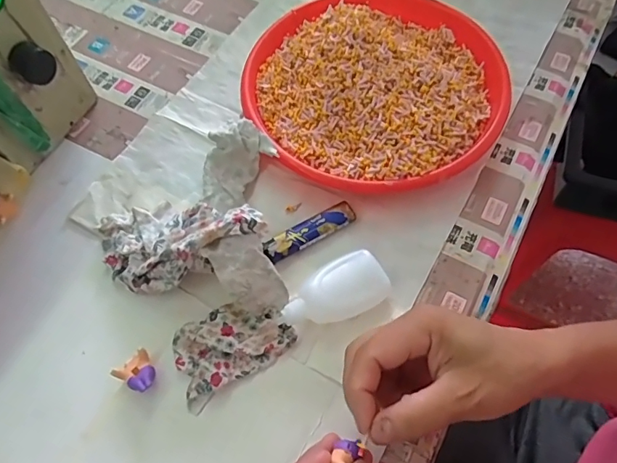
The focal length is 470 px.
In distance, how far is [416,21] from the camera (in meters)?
0.48

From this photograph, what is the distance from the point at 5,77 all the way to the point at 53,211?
0.364 feet

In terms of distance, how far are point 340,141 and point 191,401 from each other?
9.44 inches

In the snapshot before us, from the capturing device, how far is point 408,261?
14.73 inches

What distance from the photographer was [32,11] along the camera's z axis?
0.37 metres

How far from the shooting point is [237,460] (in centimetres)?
31.0

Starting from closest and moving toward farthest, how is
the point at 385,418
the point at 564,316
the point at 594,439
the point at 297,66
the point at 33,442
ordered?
the point at 385,418 → the point at 33,442 → the point at 594,439 → the point at 297,66 → the point at 564,316

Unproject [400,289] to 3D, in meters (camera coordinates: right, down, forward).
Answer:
(0.071, 0.045, 0.362)

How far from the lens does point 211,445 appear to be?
314 millimetres

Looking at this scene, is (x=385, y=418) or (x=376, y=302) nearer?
(x=385, y=418)

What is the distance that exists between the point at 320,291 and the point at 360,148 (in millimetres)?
133

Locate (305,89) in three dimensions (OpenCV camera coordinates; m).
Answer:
(-0.003, -0.129, 0.424)

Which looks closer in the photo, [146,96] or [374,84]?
[374,84]

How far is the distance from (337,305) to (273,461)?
112 mm

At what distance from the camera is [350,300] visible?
1.121 ft

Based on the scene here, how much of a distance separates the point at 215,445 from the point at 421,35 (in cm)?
41.1

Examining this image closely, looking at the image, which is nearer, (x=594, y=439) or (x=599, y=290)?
(x=594, y=439)

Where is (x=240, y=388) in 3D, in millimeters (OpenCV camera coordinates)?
(-48, 111, 330)

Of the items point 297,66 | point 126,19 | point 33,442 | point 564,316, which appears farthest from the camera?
point 564,316

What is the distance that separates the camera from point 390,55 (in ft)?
1.36

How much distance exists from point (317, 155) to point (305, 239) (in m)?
0.07

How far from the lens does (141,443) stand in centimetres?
31.6

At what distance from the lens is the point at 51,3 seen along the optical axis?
537mm
